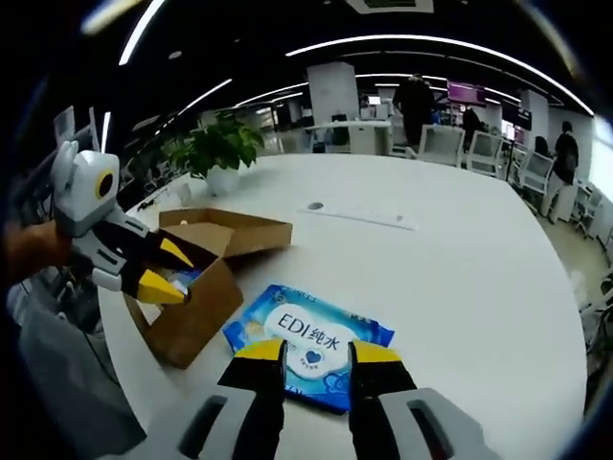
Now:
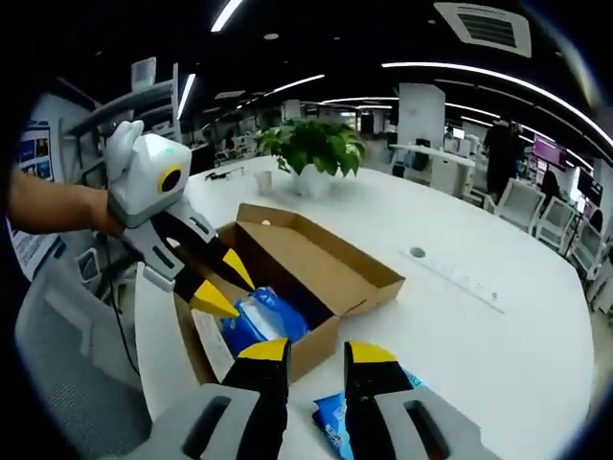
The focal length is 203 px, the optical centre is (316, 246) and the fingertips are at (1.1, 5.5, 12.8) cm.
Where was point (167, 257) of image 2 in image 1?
[110, 256]
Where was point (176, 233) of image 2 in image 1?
[116, 237]
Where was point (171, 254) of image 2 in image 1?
[114, 254]
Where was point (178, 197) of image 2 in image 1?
[113, 206]
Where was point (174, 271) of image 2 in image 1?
[118, 266]
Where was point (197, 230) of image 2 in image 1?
[133, 229]
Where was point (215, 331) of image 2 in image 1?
[159, 314]
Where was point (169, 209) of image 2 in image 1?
[106, 217]
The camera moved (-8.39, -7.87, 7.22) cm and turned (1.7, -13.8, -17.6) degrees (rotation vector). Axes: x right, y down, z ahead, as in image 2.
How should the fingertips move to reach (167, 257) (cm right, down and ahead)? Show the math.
Same point in image 1: (110, 256)
Lens distortion: too large to triangulate
Depth ~ 14.2 cm
Right of the camera ~ -13.0 cm
Down from the camera ~ 1.0 cm
Offset = (right, down, depth) - fingertips = (-13.0, 1.0, 14.2) - (1.1, 5.5, 12.8) = (-14.1, -4.5, 1.4) cm
If I closed now, would that point be between the fingertips? no
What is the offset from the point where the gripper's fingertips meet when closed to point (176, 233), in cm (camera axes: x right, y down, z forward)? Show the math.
Same point in image 1: (116, 237)
Lens distortion: too large to triangulate
Depth ~ 17.0 cm
Right of the camera ~ -14.1 cm
Down from the camera ~ -1.3 cm
Offset = (right, down, depth) - fingertips = (-14.1, -1.3, 17.0) - (1.1, 5.5, 12.8) = (-15.2, -6.8, 4.2) cm
If I closed now, would that point be between the fingertips? no
